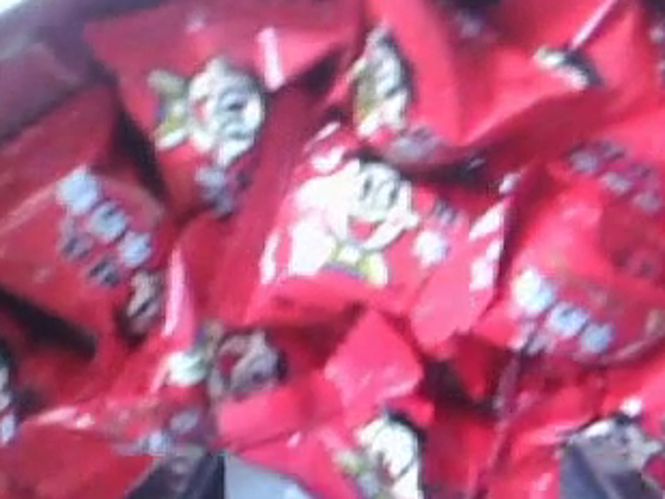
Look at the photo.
Next, the distance between the red candies @ (356, 201) and point (506, 424). [millimeters]
34 millimetres
distance from camera to the red candies @ (356, 201)? [millimeters]
128 millimetres
is point (470, 390) closer than 80 millimetres to the camera
No
Checking: how far is point (136, 272) from my camera right now? [millimeters]
135 millimetres
I'd like the distance from the camera to point (414, 158). [millimeters]
122 millimetres
How far from the camera would you say point (470, 334) is? [millimeters]
125 millimetres
Is point (100, 56) nearer than 220 millimetres to the camera or not?
Yes
